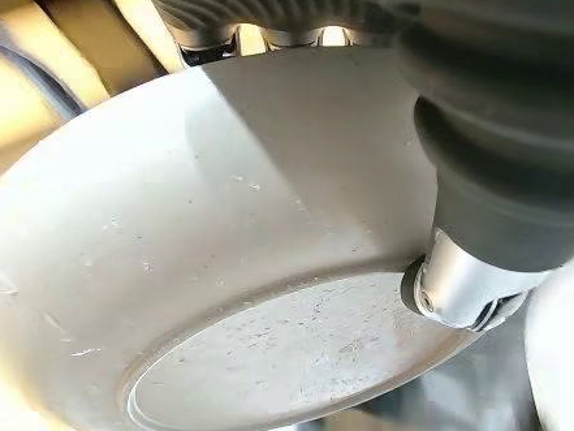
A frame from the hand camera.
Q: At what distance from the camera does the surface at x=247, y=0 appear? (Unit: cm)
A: 9.1
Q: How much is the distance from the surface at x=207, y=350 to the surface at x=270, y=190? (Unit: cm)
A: 7.5
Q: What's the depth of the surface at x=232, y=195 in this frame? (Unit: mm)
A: 98
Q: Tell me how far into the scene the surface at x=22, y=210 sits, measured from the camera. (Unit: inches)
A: 4.0
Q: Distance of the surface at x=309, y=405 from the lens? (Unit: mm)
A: 221
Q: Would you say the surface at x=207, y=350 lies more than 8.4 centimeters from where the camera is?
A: yes
